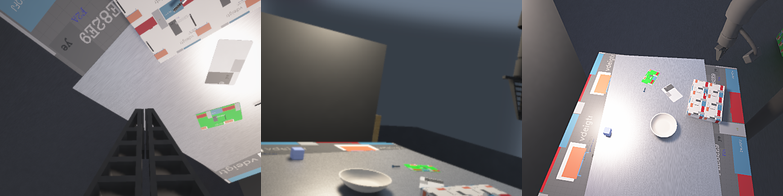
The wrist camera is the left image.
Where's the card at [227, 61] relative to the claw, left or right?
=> Right.
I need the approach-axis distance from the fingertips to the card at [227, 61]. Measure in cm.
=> About 17.6 centimetres.
